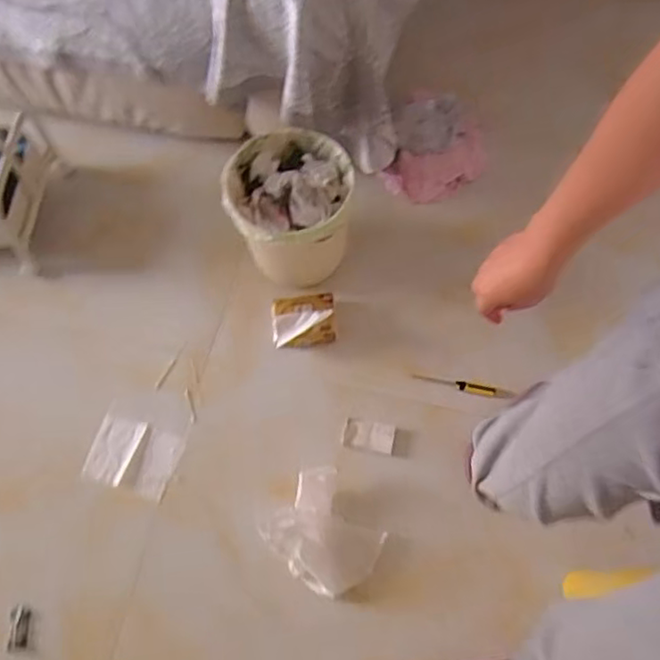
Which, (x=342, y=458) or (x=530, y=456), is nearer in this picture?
(x=530, y=456)

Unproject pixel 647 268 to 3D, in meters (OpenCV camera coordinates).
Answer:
(0.622, -0.121, 1.238)

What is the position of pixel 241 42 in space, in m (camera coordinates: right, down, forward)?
(-0.161, -0.522, 1.180)

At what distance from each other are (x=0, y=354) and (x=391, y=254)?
85.6 centimetres

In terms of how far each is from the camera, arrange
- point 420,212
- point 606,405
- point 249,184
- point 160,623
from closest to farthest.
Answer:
point 606,405, point 160,623, point 249,184, point 420,212

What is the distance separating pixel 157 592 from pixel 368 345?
2.040 feet

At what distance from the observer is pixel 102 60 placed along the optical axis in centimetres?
134.9

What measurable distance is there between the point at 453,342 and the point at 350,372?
0.738 ft

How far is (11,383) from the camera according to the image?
134.7 cm

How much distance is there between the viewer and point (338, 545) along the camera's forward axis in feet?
3.848

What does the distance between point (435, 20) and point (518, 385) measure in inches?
46.16

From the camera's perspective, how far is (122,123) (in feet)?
4.980

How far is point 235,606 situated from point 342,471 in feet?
1.037

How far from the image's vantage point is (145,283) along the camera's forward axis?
1432mm

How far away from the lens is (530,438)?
29.04 inches

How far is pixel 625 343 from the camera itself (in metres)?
0.570

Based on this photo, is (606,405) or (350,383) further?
(350,383)

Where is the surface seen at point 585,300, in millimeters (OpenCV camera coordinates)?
(513, -60, 1267)

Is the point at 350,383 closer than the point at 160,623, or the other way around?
the point at 160,623

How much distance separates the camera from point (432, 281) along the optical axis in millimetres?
1387

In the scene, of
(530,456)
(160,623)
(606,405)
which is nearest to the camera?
(606,405)

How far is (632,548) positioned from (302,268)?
2.711 feet

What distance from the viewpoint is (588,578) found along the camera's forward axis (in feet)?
3.709
